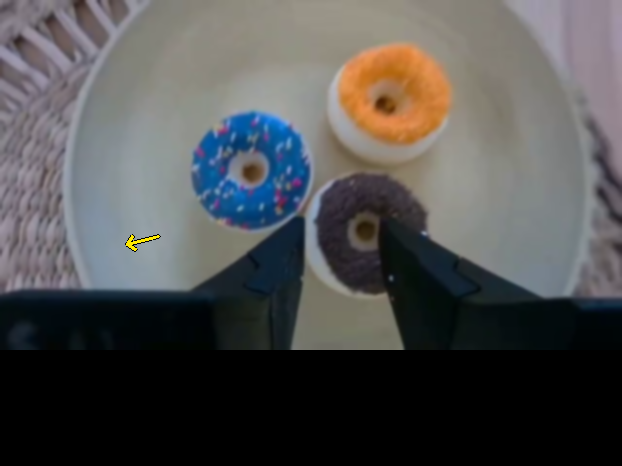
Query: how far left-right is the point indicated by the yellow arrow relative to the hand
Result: Left 0.084m.
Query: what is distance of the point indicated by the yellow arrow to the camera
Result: Around 0.123m.
